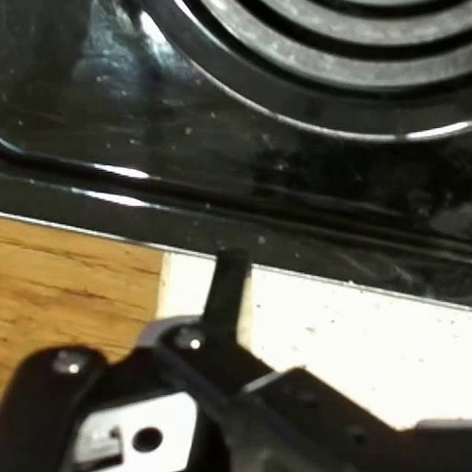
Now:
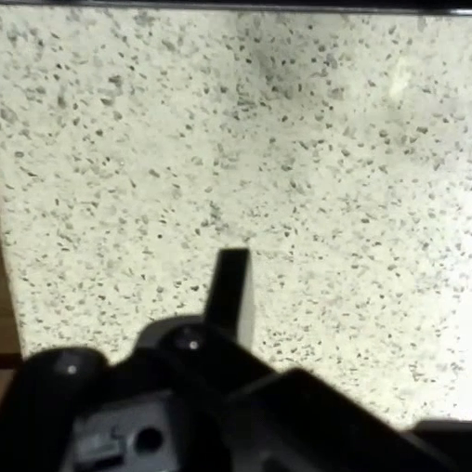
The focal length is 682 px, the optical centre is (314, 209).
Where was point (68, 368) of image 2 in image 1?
on the gripper
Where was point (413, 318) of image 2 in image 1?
out of view
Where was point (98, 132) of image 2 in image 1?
hidden
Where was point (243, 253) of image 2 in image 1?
moved
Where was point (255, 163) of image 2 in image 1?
hidden
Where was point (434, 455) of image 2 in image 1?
on the gripper
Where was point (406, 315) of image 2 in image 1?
out of view
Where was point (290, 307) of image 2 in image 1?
out of view
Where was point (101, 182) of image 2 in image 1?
hidden
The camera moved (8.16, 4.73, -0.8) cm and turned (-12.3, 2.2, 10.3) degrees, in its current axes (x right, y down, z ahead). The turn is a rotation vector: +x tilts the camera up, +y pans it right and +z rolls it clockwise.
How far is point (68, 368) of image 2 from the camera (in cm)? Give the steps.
Match in image 1: it moves with the camera, so can't triangulate
Depth by eye ≈ 10.4 cm
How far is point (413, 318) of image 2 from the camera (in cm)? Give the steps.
Match in image 1: out of view, so can't triangulate
Depth by eye ≈ 37.4 cm
